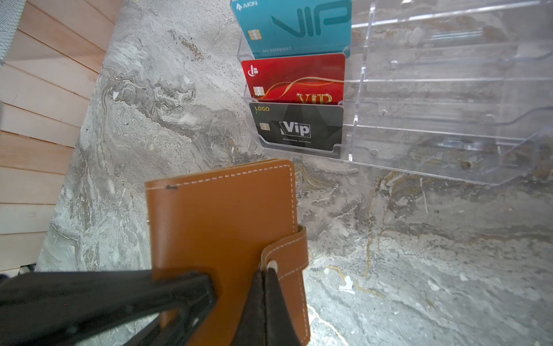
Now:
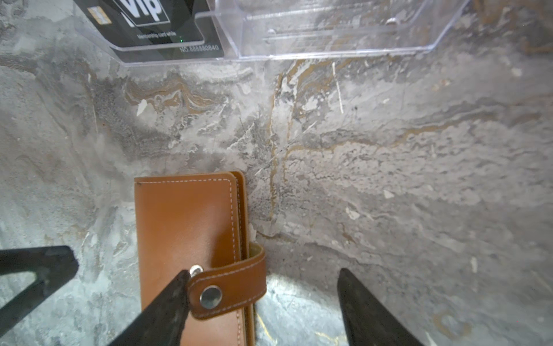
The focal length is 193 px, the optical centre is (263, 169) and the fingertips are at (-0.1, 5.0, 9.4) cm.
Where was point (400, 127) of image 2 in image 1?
[473, 231]
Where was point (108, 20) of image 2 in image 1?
[268, 129]
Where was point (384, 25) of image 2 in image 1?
[460, 163]
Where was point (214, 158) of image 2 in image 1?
[323, 223]
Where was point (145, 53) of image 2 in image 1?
[284, 148]
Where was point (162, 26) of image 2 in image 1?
[303, 138]
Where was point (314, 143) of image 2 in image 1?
[404, 229]
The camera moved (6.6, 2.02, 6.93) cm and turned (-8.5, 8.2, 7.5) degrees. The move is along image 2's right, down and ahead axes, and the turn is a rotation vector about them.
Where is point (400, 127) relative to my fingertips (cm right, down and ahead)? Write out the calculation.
Same point in image 1: (473, 231)
Lens distortion: small, but non-square pixels can throw off triangulation
Depth by eye ≈ 9.5 cm
Right of the camera = (x - centre x) · depth / focal length = (400 - 263) · 9.5 / 193 = 6.7 cm
Down from the camera = (y - centre y) · depth / focal length = (127 - 169) · 9.5 / 193 = -2.1 cm
Offset = (right, down, depth) - fingertips = (6.7, -2.1, 9.5) - (-0.1, 5.0, 9.4) = (6.8, -7.1, 0.1) cm
Would the fingertips close on that exact spot? no
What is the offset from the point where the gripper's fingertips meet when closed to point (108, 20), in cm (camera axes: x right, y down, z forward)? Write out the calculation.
Same point in image 1: (268, 129)
Lens distortion: small
With the camera's turn undone = (268, 129) rotated by (8.5, -8.2, -7.5) degrees = (232, 99)
Parallax in x = 232 - 108 = 124 px
Pixels from centre = 232 - 263 = -31 px
Depth = (focal length · move right - pixels from centre · move ahead) / parallax = (193 · 6.6 - (-31) · 6.93) / 124 = (1273.8 - (-214.83)) / 124 = 1488.63 / 124 = 12.0 cm
Right of the camera ≈ -9.7 cm
Down from the camera ≈ -8.7 cm
Offset = (right, down, depth) - fingertips = (-9.7, -8.7, 12.0) - (-0.1, 5.0, 9.4) = (-9.6, -13.7, 2.6) cm
Would the fingertips close on that exact spot? no
